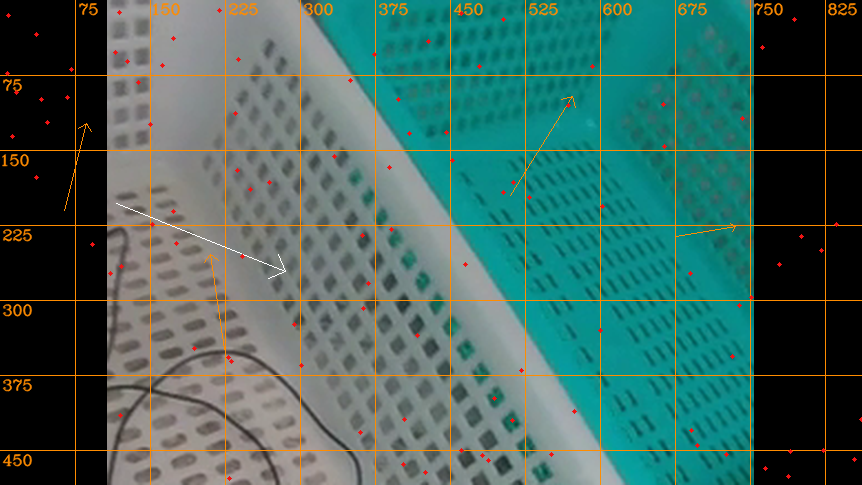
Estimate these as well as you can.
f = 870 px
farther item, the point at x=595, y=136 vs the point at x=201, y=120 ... The point at x=595, y=136.
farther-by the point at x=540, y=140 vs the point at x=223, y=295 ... 0.152 m.
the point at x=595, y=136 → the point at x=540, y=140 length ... 0.043 m.
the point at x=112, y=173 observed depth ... 0.407 m.
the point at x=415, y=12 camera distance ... 0.427 m.
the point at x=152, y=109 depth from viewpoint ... 0.404 m.
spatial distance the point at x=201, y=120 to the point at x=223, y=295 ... 0.083 m.
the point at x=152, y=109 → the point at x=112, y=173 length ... 0.036 m.
